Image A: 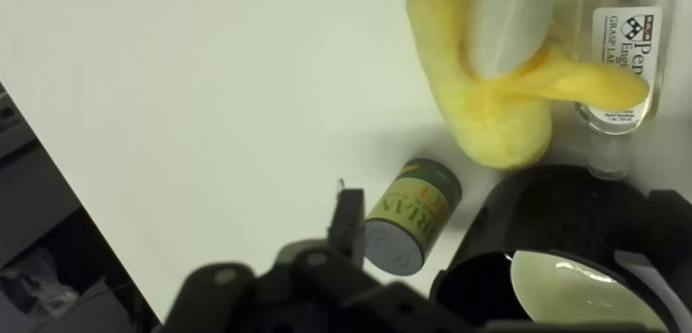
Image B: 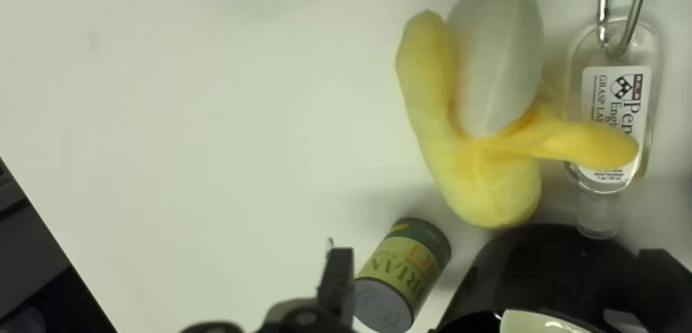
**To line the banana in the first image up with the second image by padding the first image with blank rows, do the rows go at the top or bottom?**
Top

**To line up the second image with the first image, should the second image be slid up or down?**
Up

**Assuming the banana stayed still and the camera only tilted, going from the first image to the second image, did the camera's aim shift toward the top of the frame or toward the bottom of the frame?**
Toward the top of the frame

